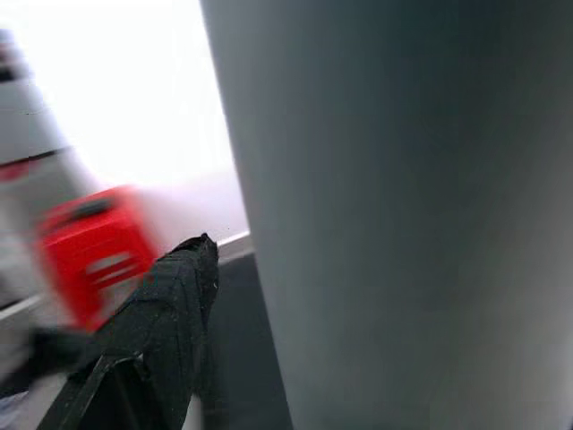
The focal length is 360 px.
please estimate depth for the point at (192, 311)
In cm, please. The camera is 8.1 centimetres from the point at (192, 311).
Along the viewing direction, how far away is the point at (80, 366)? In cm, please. It's about 6.2 centimetres away.
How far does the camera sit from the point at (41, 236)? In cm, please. About 80.4 centimetres.
